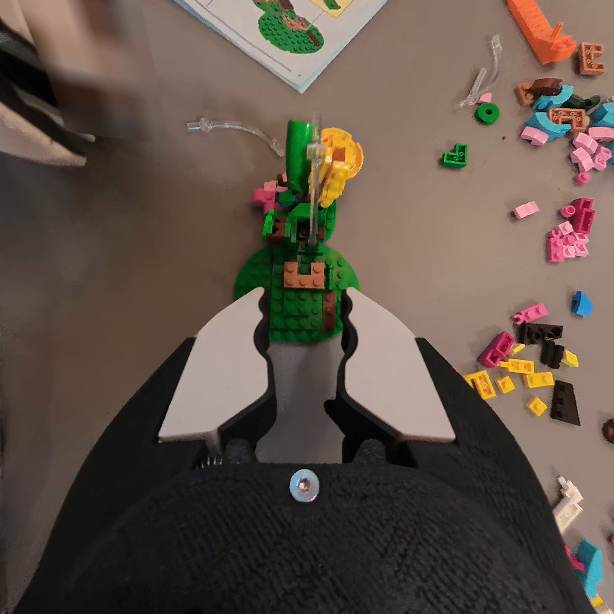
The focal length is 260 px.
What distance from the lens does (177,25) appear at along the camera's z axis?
193 mm

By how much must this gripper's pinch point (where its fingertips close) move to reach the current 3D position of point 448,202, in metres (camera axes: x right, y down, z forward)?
(0.099, -0.065, 0.035)

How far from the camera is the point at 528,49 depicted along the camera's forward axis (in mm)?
198

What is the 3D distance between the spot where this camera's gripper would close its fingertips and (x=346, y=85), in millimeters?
165

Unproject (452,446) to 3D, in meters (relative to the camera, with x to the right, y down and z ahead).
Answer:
(0.034, 0.033, 0.060)

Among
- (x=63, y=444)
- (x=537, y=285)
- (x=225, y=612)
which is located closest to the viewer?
(x=225, y=612)

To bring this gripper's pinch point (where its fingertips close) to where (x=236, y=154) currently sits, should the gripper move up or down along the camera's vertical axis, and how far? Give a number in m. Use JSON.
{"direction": "up", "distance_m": 0.099}

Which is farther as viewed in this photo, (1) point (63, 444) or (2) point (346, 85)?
(2) point (346, 85)

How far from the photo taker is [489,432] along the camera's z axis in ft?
0.207

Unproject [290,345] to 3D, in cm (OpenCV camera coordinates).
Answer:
(-1.0, 2.4, 16.4)

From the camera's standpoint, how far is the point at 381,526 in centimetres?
4.5

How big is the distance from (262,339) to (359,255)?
10.2 cm

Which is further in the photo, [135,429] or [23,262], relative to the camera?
[23,262]

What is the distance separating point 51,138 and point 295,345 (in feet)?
0.446

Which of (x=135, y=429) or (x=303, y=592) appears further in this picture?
(x=135, y=429)

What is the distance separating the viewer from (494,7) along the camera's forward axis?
0.665 ft

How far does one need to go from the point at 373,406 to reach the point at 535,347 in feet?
0.531

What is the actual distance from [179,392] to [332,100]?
216 millimetres

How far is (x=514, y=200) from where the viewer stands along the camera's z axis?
0.594ft

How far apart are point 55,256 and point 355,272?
0.643 feet

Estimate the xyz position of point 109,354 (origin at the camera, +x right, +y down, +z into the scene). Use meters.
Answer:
(-0.123, 0.029, 0.160)

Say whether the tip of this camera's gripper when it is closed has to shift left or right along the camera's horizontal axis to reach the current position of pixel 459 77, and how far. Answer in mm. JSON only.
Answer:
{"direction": "right", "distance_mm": 115}

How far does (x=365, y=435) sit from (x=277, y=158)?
18.2 cm

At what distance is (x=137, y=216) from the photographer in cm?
17.3

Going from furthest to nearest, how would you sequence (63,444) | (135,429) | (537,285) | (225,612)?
1. (537,285)
2. (63,444)
3. (135,429)
4. (225,612)

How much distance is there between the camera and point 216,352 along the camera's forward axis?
8.7cm

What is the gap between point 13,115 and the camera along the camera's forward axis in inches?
3.11
